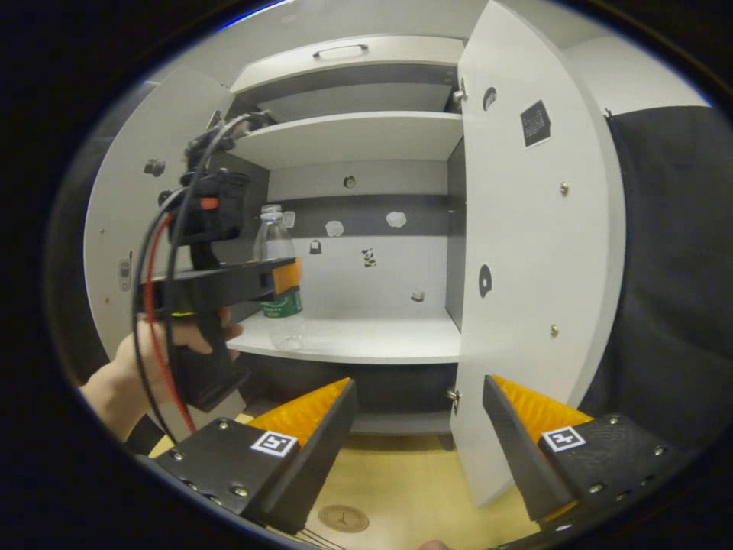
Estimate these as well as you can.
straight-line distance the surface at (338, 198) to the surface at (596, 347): 65.1 cm
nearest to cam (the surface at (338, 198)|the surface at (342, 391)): the surface at (342, 391)
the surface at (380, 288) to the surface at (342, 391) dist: 52.4 cm
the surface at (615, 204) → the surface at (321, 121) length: 46.3 cm
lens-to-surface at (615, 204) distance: 6.7 cm
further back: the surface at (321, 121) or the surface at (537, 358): the surface at (321, 121)
